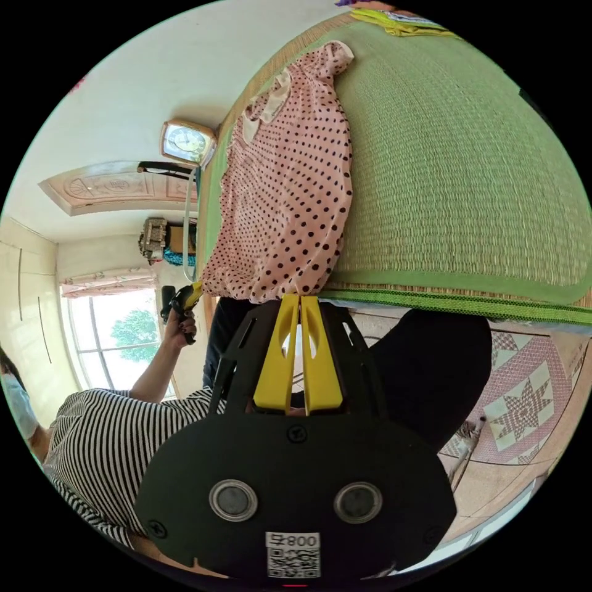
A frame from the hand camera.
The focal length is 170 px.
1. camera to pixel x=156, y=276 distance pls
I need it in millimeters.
2153 mm
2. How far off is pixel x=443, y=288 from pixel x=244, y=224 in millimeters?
367 mm
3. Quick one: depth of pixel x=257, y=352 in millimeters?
76 mm
